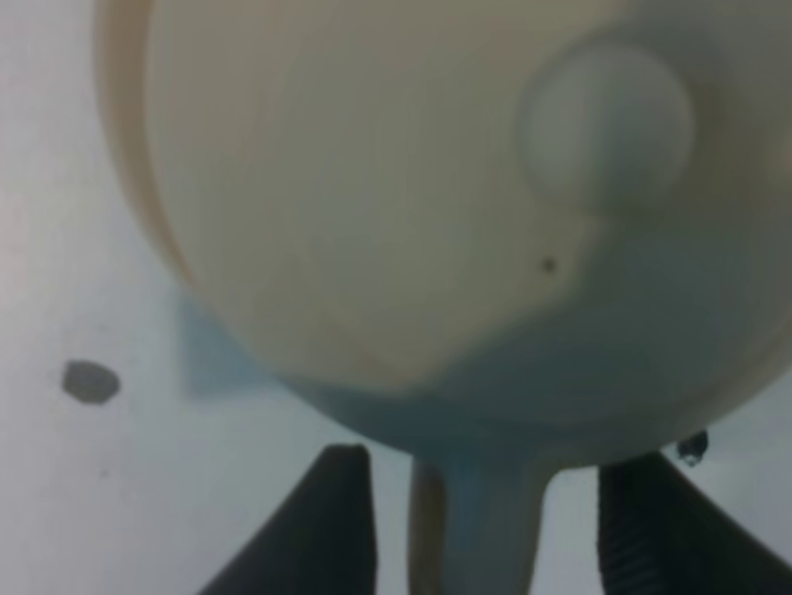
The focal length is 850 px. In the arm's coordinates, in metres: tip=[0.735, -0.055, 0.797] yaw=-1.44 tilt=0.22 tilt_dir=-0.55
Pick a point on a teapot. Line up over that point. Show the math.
Teapot: at (416, 176)
Going straight down, the gripper lands at: (424, 370)
Offset right in the image ≈ -0.010 m
Offset up in the image ≈ 0.046 m
Image right, in the arm's axes = (cos(yaw), sin(yaw)) = (cos(-1.44), sin(-1.44)) = (0.130, -0.991)
Image up, in the arm's axes = (-sin(yaw), cos(yaw)) = (0.991, 0.130)
Move = offset right × image right + offset up × image up = -0.010 × (0.130, -0.991) + 0.046 × (0.991, 0.130) = (0.044, 0.016) m
New position = tip + move = (0.735, -0.055) + (0.044, 0.016) = (0.779, -0.039) m
Distance to move = √(0.044² + 0.016²) = 0.047 m
Lined up already (within 0.02 m)? 0.047 ≥ 0.02, so no
